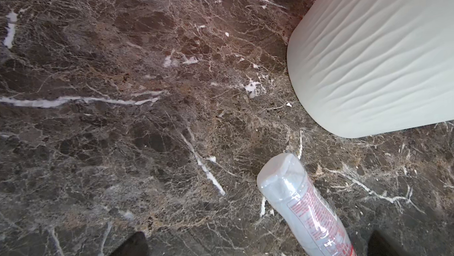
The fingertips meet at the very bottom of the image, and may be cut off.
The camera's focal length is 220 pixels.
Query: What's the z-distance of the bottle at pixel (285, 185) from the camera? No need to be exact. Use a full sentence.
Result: The bottle at pixel (285, 185) has a depth from the camera of 24 cm.
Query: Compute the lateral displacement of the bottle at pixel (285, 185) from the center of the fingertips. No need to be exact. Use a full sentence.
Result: The lateral move that lines the hand up with the bottle at pixel (285, 185) is 3 cm right.
